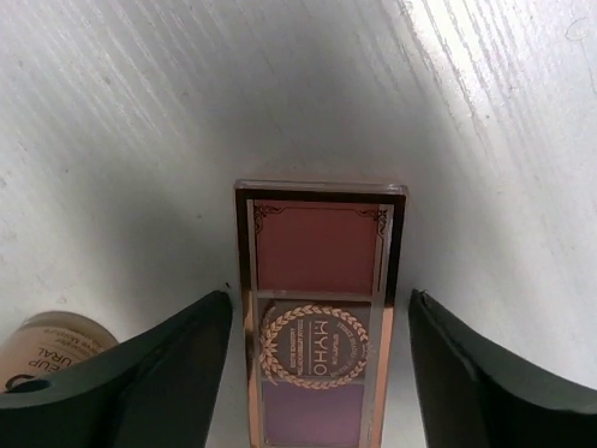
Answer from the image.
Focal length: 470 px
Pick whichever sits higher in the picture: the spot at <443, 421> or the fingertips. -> the fingertips
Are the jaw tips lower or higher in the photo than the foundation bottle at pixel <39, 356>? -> higher
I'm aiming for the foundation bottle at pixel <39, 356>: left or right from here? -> left
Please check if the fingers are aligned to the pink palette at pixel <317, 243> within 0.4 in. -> no
